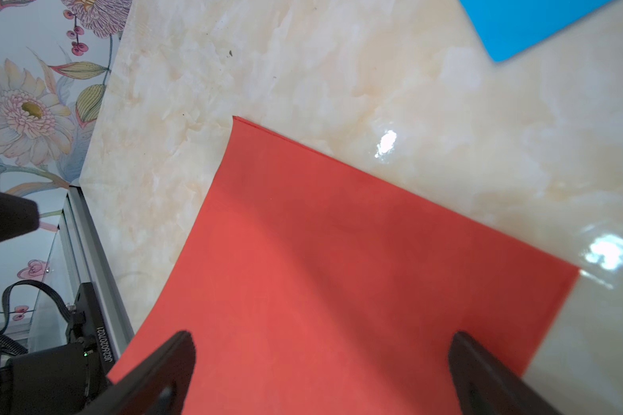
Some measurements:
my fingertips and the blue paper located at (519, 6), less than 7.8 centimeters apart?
no

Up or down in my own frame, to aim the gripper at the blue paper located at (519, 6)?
up

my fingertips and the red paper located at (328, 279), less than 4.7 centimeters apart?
yes

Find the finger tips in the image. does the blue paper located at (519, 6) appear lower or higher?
higher

